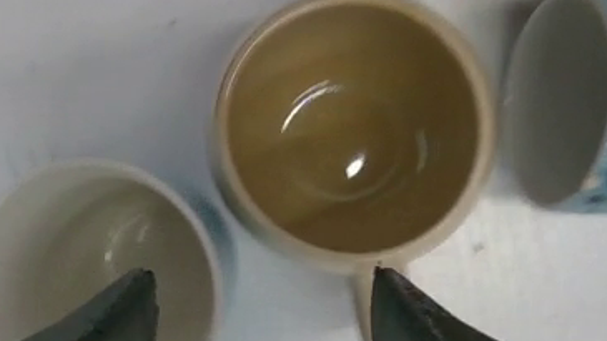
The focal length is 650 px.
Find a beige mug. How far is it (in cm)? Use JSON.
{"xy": [353, 123], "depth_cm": 27.8}
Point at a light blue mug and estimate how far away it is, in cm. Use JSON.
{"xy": [90, 276], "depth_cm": 27.4}
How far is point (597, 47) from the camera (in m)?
0.208
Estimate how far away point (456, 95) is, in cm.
20.8
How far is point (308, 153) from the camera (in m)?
0.283
